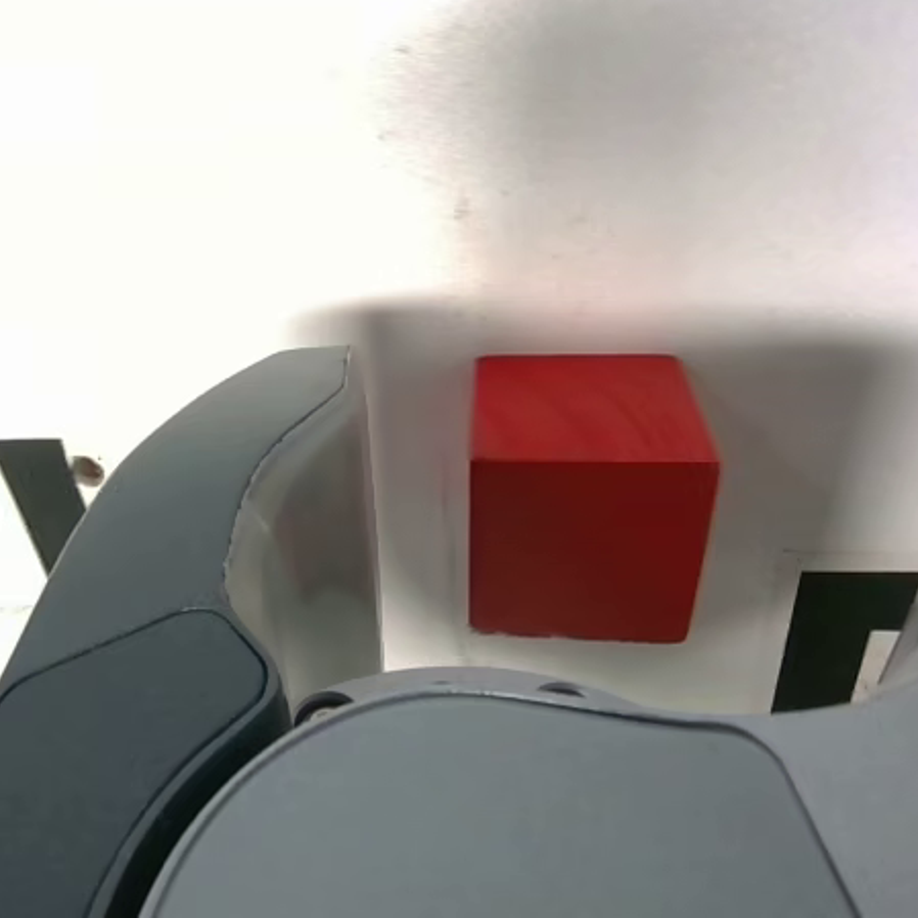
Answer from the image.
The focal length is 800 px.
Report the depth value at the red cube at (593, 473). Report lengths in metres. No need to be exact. 0.13
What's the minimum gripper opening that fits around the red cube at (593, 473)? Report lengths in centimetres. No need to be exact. 4
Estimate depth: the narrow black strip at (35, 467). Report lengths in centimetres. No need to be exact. 20
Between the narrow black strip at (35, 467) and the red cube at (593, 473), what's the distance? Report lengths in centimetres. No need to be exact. 14
